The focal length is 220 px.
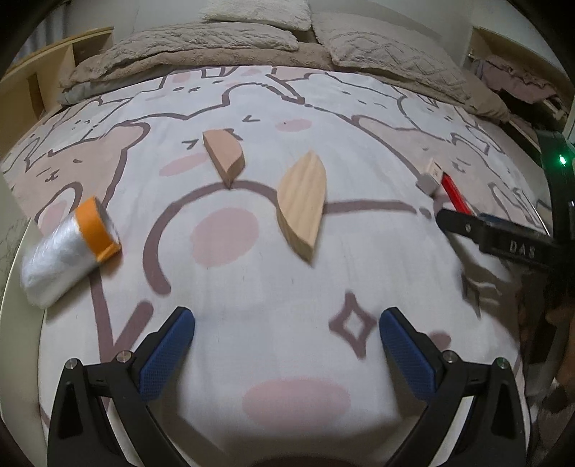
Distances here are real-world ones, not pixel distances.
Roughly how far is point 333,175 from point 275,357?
147mm

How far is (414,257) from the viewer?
13.2cm

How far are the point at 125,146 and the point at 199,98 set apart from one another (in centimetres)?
15.2

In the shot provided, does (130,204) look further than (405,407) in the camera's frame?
Yes

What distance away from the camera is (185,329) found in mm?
91

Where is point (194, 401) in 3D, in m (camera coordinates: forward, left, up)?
(0.077, 0.042, -0.071)

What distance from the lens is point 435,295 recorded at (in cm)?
11.6

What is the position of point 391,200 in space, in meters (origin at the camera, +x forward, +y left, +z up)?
(0.165, -0.088, 0.038)

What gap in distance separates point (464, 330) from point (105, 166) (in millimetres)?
370

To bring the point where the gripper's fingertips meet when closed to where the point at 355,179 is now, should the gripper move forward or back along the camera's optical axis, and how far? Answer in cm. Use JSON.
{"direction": "forward", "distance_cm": 4.5}

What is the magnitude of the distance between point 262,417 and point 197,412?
3.0 centimetres

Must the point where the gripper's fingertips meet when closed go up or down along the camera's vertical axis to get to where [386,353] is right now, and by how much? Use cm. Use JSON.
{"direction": "down", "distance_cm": 2.0}

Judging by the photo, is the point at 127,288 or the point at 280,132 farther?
the point at 280,132

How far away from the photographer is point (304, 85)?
0.333 metres

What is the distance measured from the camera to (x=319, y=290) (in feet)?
0.379

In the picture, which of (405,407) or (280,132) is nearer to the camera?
(405,407)

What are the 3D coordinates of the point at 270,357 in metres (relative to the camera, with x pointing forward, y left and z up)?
(0.094, 0.007, -0.051)

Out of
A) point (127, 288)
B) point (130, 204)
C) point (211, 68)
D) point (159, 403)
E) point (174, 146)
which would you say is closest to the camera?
point (159, 403)

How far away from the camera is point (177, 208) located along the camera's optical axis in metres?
0.145

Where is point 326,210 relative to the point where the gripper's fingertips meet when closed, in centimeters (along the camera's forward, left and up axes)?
(2.0, -2.9, 6.0)

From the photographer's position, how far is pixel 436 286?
0.393 ft

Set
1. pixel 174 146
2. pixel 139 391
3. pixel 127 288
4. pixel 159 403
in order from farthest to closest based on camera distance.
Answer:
1. pixel 174 146
2. pixel 127 288
3. pixel 159 403
4. pixel 139 391

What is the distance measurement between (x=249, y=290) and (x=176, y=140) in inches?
7.88

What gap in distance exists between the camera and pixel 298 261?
12.5 centimetres

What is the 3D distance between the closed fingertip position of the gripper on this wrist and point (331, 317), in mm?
33

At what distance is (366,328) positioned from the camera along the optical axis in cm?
10.4

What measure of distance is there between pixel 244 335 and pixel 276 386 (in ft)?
0.096
